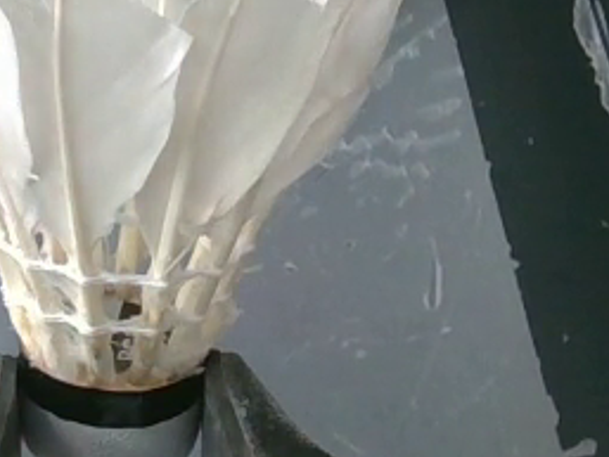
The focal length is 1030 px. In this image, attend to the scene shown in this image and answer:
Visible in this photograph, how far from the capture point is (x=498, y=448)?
0.35 meters

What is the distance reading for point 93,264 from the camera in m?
0.11

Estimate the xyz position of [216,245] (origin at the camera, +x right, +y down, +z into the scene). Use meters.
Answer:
(-0.010, 0.002, 0.117)

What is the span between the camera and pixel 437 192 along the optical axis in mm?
372

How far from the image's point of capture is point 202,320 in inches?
4.93

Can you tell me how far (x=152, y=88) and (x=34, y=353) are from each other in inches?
1.71

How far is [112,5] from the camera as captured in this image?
0.10 metres

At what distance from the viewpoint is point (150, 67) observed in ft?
0.33

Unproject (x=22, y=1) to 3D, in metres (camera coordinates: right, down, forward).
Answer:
(-0.028, -0.023, 0.099)

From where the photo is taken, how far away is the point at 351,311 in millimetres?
399

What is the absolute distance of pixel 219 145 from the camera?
109mm

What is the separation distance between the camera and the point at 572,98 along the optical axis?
1.105 feet

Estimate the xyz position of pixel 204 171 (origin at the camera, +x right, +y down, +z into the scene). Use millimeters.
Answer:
(-11, -6, 110)
